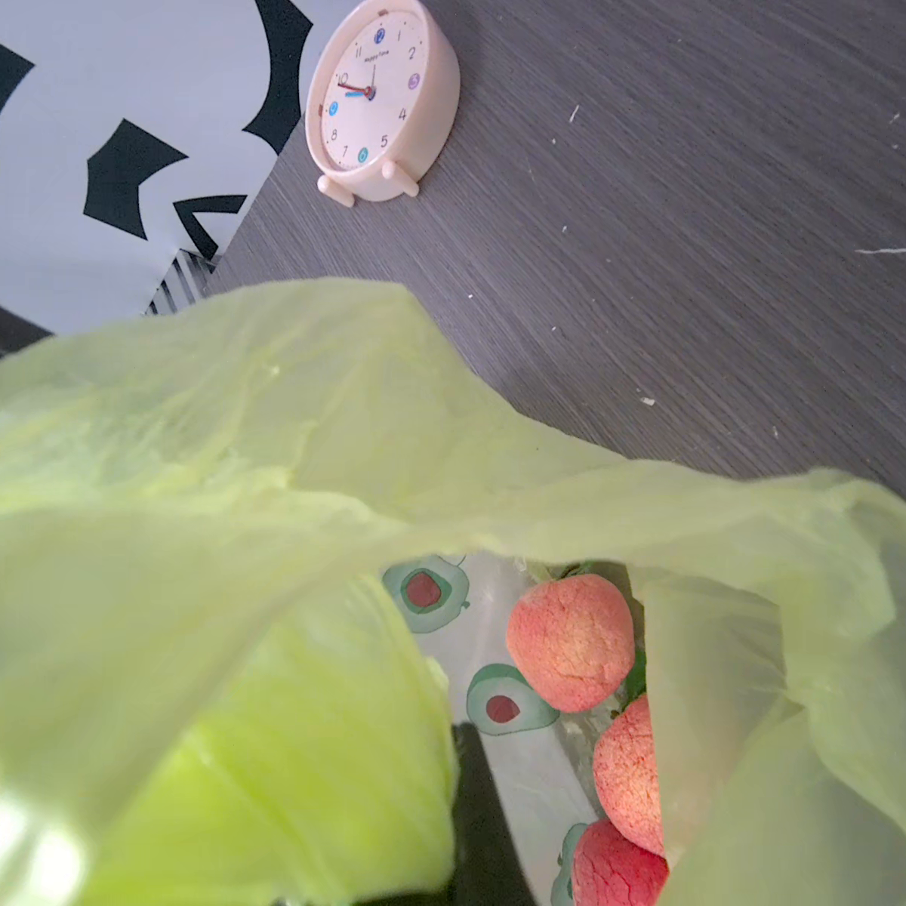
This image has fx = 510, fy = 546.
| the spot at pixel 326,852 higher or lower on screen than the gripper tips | lower |
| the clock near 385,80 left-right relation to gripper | left |
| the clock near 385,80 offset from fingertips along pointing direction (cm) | 37.3 |
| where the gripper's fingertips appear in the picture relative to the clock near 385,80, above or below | below |
